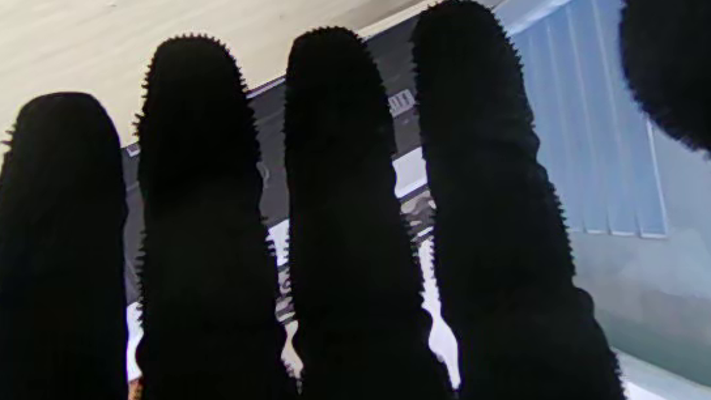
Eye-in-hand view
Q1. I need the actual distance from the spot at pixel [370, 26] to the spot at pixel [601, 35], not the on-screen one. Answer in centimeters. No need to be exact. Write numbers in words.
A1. Twenty-seven centimetres

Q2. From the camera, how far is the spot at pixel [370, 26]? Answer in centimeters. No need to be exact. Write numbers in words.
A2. Fifty-one centimetres

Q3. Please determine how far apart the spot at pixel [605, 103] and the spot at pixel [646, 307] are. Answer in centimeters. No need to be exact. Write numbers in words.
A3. Seven centimetres

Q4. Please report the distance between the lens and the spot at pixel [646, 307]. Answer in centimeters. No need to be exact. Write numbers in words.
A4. Twenty-five centimetres

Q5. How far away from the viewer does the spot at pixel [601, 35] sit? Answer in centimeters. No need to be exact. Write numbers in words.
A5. Twenty-six centimetres

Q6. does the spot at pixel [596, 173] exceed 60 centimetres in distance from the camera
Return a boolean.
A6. False

